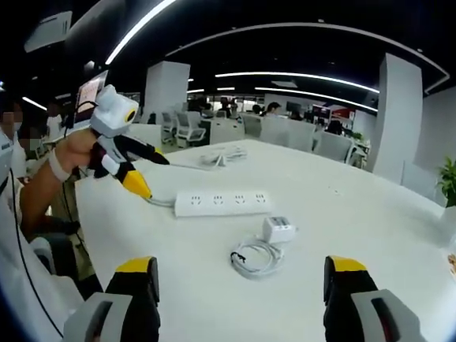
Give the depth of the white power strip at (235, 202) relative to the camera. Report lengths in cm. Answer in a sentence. The camera sees the white power strip at (235, 202) at a depth of 33.6cm.
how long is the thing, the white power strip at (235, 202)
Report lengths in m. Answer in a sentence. The true length of the white power strip at (235, 202), not its pixel size, is 0.197m.
